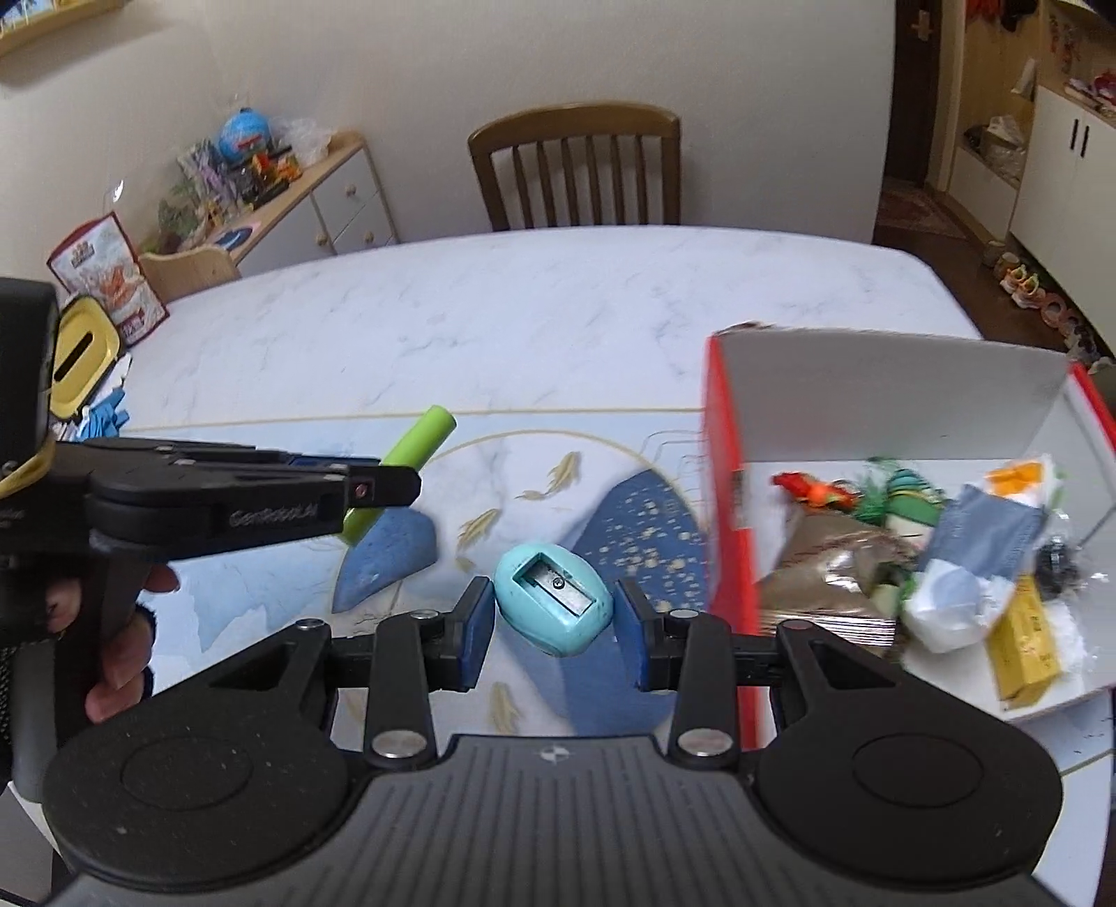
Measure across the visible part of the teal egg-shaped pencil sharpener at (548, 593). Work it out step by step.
Real size ~ 3.3 cm
Endpoints: (505, 554), (596, 638)
Size in the image = sqrt((596 - 505)**2 + (638 - 554)**2) = 124 px
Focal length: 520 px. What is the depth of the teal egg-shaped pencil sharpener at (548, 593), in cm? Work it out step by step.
Depth = focal length * real size / size in the image = 520 * 3.3 / 124 = 13.8 cm
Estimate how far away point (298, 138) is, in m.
0.940
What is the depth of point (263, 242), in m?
0.763
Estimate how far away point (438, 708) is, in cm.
26.8
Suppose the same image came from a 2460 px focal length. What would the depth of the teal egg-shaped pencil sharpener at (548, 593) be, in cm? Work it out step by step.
Depth = focal length * real size / size in the image = 2460 * 3.3 / 124 = 65.5 cm
